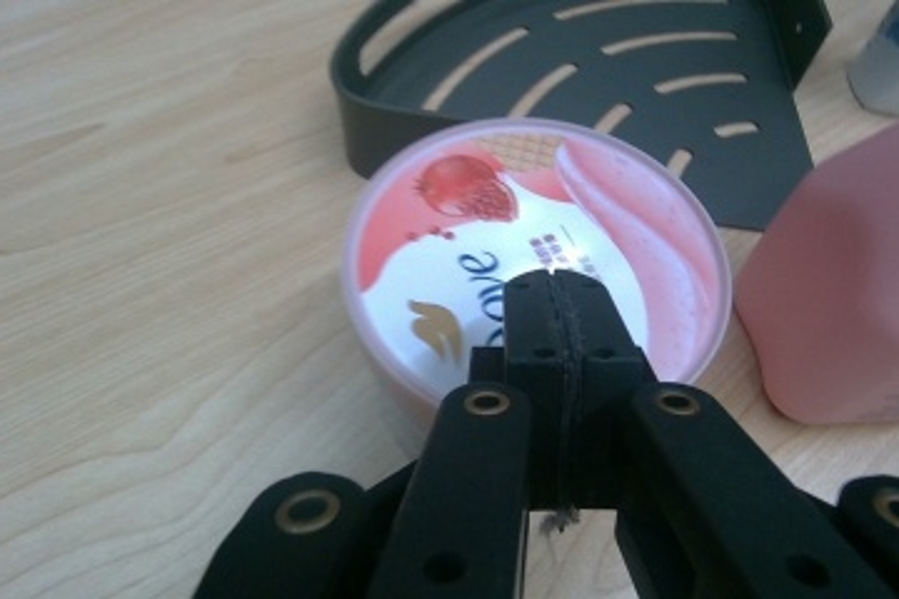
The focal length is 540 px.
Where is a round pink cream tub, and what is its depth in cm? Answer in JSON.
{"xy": [515, 195], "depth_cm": 14.9}
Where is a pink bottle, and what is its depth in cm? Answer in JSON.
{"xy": [882, 285], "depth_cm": 14.2}
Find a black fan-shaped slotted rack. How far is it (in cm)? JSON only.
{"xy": [673, 73], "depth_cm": 29.4}
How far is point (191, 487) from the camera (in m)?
0.17
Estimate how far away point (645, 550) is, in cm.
7.2
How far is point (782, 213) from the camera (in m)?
0.18
